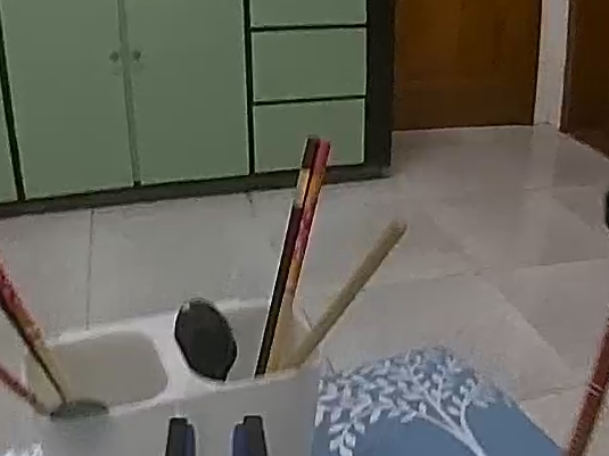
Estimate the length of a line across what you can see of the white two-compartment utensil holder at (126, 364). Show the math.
Actual size ≈ 14.1 cm
Edge pixels: (43, 446), (317, 376)
Size in the image = √((317 − 43)² + (446 − 376)²) = 283 px
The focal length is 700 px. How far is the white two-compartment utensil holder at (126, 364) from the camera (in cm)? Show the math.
Distance from the camera = focal length × actual size / size in the image = 700 × 14.1 / 283 = 34.9 cm
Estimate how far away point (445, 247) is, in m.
1.848
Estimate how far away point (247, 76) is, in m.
2.084
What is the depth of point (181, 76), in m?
2.057
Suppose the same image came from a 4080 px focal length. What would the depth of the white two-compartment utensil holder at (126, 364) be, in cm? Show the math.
Distance from the camera = focal length × actual size / size in the image = 4080 × 14.1 / 283 = 203.3 cm
